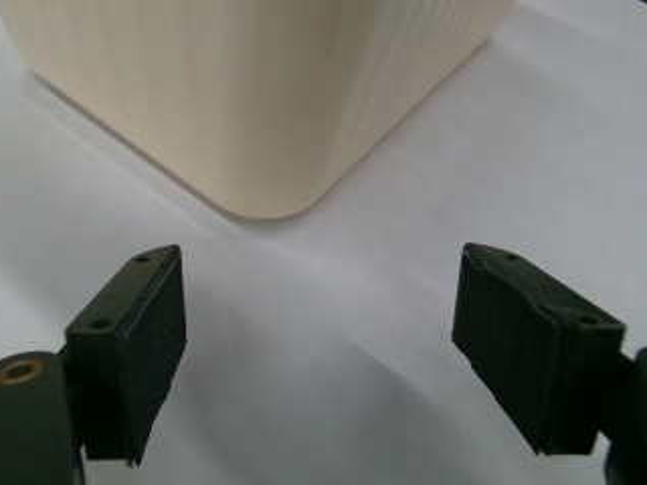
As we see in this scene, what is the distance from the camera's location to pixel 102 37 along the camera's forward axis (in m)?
0.109

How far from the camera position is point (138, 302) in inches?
2.63

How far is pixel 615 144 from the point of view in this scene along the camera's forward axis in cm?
22.2

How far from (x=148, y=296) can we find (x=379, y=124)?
10.2 cm

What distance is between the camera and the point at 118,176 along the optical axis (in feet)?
0.445

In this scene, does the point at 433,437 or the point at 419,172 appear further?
the point at 419,172

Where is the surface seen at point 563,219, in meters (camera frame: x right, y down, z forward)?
(0.092, -0.009, 0.178)

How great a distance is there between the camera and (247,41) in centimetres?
8.4

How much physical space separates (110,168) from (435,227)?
11.2cm

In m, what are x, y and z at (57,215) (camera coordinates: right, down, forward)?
(-0.078, -0.008, 0.122)

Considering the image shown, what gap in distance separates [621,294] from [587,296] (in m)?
0.015

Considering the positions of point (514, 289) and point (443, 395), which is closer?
point (514, 289)

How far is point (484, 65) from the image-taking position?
0.237 meters

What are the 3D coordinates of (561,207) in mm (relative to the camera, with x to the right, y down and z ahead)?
(93, -14, 182)

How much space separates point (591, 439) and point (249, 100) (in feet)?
0.288

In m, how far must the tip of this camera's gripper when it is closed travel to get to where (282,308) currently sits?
0.019

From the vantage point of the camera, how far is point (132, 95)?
118 mm

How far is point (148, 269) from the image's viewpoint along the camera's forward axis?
0.253 ft

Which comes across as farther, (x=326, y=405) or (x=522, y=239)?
(x=522, y=239)

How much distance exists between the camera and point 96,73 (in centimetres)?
12.1

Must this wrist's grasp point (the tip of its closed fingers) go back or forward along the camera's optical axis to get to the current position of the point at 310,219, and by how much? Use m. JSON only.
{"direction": "forward", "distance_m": 0.033}

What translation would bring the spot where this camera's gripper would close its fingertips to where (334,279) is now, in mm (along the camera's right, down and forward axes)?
(4, 5, 21)

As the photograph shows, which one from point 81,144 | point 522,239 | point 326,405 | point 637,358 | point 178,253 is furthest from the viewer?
point 522,239

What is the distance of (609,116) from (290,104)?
211 mm

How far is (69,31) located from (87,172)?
41 millimetres

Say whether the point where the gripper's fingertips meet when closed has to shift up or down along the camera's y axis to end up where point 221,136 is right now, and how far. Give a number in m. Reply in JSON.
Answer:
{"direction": "up", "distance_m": 0.032}

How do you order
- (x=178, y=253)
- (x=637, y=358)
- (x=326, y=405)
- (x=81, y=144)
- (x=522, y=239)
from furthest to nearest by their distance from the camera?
(x=522, y=239) > (x=81, y=144) > (x=326, y=405) > (x=178, y=253) > (x=637, y=358)
